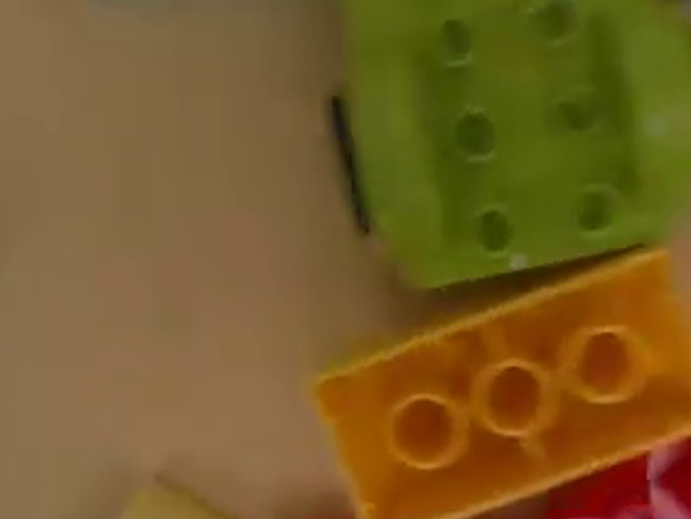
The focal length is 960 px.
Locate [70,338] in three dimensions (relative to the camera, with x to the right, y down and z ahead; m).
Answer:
(-0.054, 0.015, 0.190)

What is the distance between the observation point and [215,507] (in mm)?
191

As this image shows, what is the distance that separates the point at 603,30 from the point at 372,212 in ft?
0.16

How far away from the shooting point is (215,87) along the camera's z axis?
18.3cm

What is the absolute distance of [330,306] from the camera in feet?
0.61

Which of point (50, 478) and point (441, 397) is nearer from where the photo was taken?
point (441, 397)

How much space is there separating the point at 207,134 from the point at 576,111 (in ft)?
0.23

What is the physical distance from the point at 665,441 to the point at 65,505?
11.5 cm

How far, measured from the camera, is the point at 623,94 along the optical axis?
152 millimetres

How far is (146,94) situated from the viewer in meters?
0.18

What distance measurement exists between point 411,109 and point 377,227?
0.02 metres

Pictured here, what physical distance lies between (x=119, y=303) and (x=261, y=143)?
0.137 ft

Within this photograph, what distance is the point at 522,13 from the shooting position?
154 mm

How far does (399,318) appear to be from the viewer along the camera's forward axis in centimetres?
18.5

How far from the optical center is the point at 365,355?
0.17 meters

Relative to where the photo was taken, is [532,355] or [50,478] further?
[50,478]

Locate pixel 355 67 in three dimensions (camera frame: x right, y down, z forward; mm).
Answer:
(2, -32, 158)

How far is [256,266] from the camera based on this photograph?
18.6 centimetres

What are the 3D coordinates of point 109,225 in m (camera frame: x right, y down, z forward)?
(-0.045, -0.007, 0.187)

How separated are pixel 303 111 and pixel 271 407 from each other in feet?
0.19
